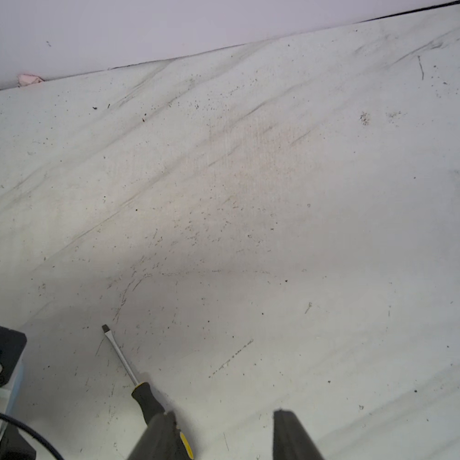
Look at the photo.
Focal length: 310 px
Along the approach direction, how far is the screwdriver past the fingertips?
14.0 cm
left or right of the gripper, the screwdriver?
left
